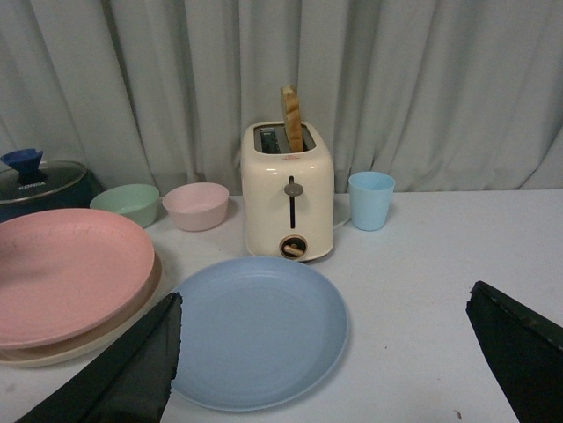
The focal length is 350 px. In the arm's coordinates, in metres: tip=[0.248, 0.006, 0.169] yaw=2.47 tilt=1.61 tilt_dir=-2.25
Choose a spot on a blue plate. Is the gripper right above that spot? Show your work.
Blue plate: at (265, 321)
Spot straight below the gripper: below the picture
Gap right in the picture ≈ -0.036 m
Gap up in the picture ≈ 0.242 m
Picture right, in the arm's axes = (cos(yaw), sin(yaw)) = (cos(2.47), sin(2.47)) = (-0.783, 0.622)
Picture up, in the arm's axes = (-sin(yaw), cos(yaw)) = (-0.622, -0.783)
Move = gap right × picture right + gap up × picture up = -0.036 × (-0.783, 0.622) + 0.242 × (-0.622, -0.783) = (-0.122, -0.212) m
Target = tip + move = (0.248, 0.006) + (-0.122, -0.212) = (0.126, -0.206) m
Distance to move = √((-0.122)² + (-0.212)²) = 0.245 m
Lined up (within 0.02 m)? 0.245 ≥ 0.02, so no
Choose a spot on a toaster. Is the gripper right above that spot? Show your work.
Toaster: at (288, 187)
Spot straight below the gripper: below the picture
Gap right in the picture ≈ -0.003 m
Gap up in the picture ≈ 0.338 m
Picture right, in the arm's axes = (cos(yaw), sin(yaw)) = (cos(2.47), sin(2.47)) = (-0.783, 0.622)
Picture up, in the arm's axes = (-sin(yaw), cos(yaw)) = (-0.622, -0.783)
Move = gap right × picture right + gap up × picture up = -0.003 × (-0.783, 0.622) + 0.338 × (-0.622, -0.783) = (-0.208, -0.267) m
Target = tip + move = (0.248, 0.006) + (-0.208, -0.267) = (0.040, -0.261) m
Distance to move = √((-0.208)² + (-0.267)²) = 0.338 m
Lined up (within 0.02 m)? 0.338 ≥ 0.02, so no
